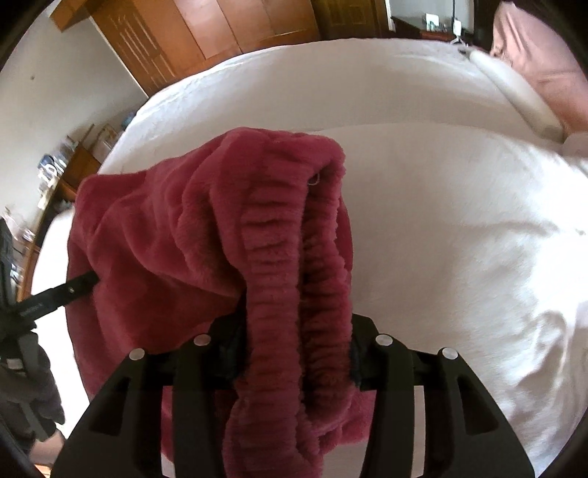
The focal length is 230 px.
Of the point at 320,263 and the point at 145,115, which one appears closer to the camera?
the point at 320,263

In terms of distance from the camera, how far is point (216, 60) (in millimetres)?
1711

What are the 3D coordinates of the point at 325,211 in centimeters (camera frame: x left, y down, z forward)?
(-1.3, -1.1, 8.9)

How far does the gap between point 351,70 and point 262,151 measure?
0.716 metres

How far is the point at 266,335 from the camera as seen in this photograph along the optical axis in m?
0.073

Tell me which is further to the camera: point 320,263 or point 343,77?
point 343,77

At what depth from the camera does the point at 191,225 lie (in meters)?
0.083

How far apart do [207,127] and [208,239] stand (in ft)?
1.915

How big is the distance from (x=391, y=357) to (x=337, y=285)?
35 millimetres

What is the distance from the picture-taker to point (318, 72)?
0.574m

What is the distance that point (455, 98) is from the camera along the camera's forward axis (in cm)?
41.3

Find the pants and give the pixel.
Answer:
(154, 235)

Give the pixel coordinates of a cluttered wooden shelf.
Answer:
(62, 177)

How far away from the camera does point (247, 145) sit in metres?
0.078

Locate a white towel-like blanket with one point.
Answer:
(459,239)

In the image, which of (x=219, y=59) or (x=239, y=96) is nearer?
(x=239, y=96)

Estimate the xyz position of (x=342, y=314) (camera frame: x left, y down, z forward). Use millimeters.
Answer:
(-19, 29, 83)

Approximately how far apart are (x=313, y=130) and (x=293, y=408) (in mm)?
477

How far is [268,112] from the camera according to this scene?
0.507 metres

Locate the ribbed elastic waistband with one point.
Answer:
(287, 257)

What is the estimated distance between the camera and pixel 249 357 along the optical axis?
0.072 metres
